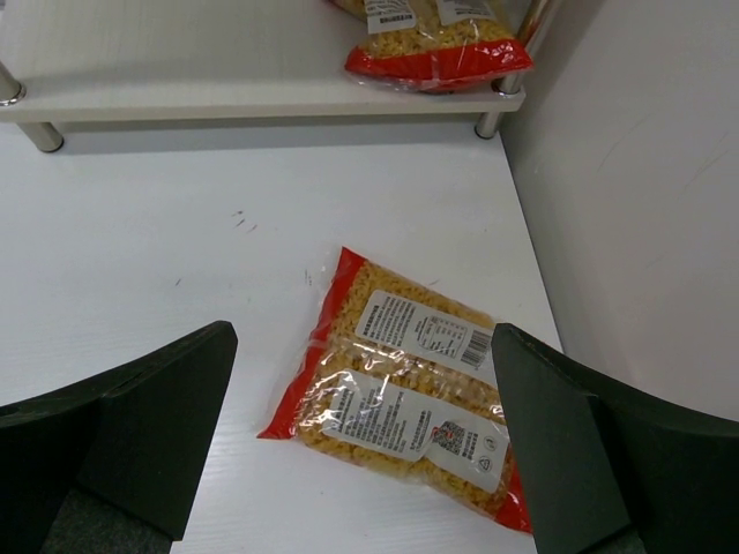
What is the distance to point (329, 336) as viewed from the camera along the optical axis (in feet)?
1.189

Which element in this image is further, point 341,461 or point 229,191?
point 229,191

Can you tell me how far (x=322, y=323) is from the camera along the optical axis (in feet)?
1.227

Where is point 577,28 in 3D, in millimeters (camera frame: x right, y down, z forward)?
(179, -222, 404)

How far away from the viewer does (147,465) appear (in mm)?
95

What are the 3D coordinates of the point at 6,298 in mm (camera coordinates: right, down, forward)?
(-324, 21, 388)

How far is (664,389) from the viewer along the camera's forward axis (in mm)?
348

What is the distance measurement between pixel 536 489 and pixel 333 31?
1.556 ft

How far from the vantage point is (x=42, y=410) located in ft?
0.250

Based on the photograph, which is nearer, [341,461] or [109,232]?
[341,461]

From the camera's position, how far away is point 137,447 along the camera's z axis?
0.091 metres

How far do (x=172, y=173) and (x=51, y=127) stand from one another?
11.8cm

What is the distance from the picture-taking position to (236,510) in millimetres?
346

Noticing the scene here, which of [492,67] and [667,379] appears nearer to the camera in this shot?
[667,379]

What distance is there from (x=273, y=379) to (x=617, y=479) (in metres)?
0.346

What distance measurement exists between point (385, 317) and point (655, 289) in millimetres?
211

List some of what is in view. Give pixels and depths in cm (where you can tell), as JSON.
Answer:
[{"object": "white shelf", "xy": [231, 69], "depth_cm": 42.9}, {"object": "crinkly clear bag", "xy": [404, 387]}]

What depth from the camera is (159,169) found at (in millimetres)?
453
